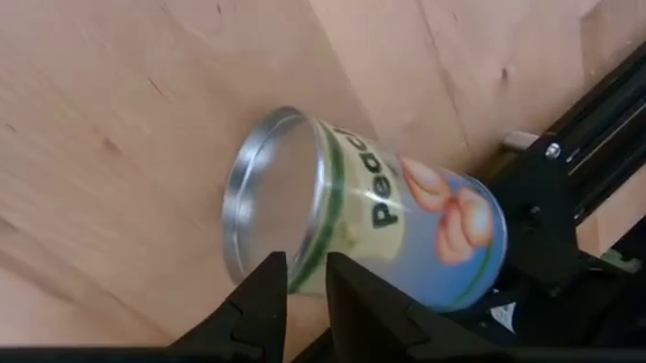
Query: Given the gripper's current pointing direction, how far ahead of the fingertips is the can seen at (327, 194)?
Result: About 0.6 cm along the axis.
